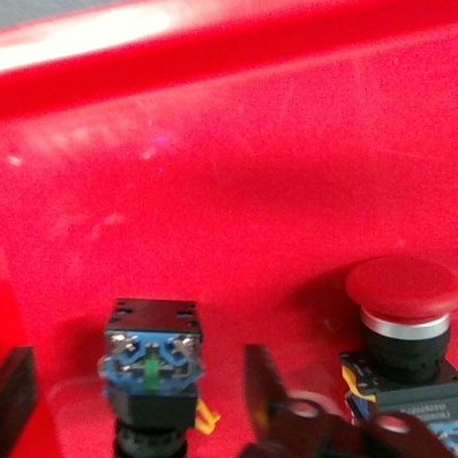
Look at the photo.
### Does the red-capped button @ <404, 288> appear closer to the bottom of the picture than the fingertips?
Nope

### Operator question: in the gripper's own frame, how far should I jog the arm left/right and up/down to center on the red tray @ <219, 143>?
Right by 2.9 centimeters, then up by 8.7 centimeters

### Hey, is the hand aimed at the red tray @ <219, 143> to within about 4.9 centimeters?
Nope

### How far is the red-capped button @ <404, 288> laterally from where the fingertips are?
Right by 9.3 centimeters

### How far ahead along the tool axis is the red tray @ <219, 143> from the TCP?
1.1 centimeters

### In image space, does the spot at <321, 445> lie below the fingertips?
Yep

